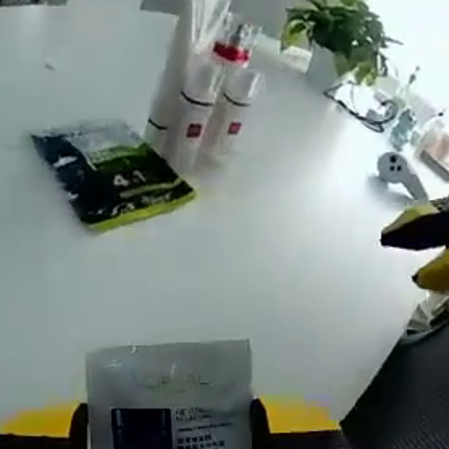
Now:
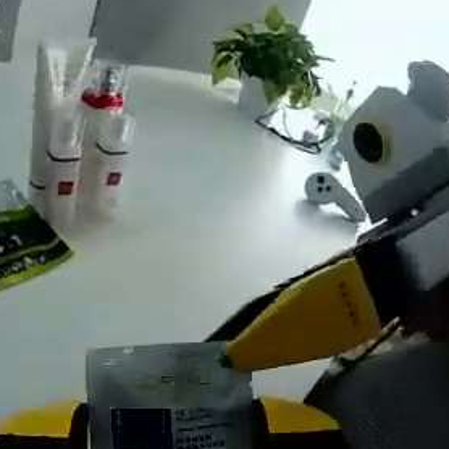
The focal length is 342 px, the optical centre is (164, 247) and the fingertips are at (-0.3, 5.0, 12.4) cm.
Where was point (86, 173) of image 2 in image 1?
[214, 119]
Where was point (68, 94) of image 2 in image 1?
[205, 42]
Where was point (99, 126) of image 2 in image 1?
[229, 77]
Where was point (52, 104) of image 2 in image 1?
[191, 49]
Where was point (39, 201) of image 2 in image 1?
[161, 140]
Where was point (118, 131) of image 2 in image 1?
[247, 84]
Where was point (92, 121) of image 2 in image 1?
[222, 72]
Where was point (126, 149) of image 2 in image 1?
[250, 102]
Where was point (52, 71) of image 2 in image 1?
[193, 19]
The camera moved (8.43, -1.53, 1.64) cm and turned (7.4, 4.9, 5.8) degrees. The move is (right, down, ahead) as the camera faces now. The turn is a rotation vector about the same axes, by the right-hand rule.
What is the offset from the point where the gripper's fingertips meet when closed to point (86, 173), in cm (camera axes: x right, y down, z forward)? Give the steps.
Same point in image 1: (214, 119)
Lens distortion: small
Without the rotation = (214, 119) rotated by (-7.4, -4.9, -5.8) degrees = (173, 165)
Disparity in x = 173 - 86 = 87 px
Pixels from centre = 173 - 164 = 9 px
Depth = (focal length * move right - pixels from centre * move ahead) / disparity = (342 * 8.43 - 9 * 1.64) / 87 = (2883.06 - 14.76) / 87 = 2868.3 / 87 = 33.0 cm
Right of the camera ~ -7.8 cm
Down from the camera ~ -7.4 cm
From the fingertips = (right, down, depth) - fingertips = (-7.8, -7.4, 33.0) - (-0.3, 5.0, 12.4) = (-7.5, -12.4, 20.6) cm
Is that point where the fingertips would close? no
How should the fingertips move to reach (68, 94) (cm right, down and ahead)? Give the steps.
Same point in image 1: (205, 42)
Lens distortion: too large to triangulate
Depth ~ 28.5 cm
Right of the camera ~ -8.8 cm
Down from the camera ~ -14.1 cm
From the fingertips = (right, down, depth) - fingertips = (-8.8, -14.1, 28.5) - (-0.3, 5.0, 12.4) = (-8.5, -19.1, 16.1) cm
Is that point where the fingertips would close? no
